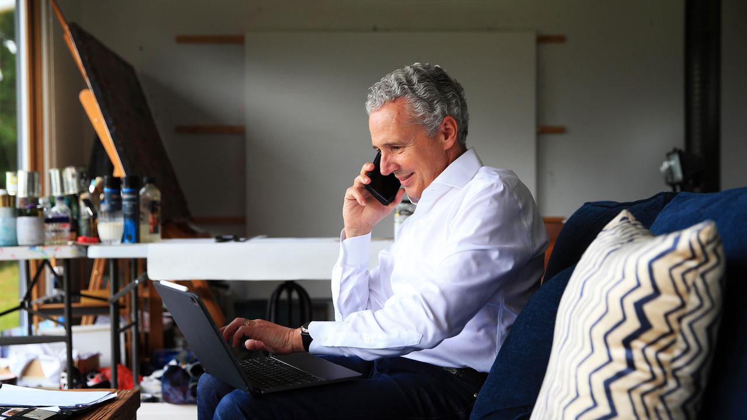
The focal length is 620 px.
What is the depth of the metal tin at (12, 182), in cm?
283.0
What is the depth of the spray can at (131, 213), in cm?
268.9
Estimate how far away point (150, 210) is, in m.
2.867
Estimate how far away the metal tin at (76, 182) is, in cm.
289.5
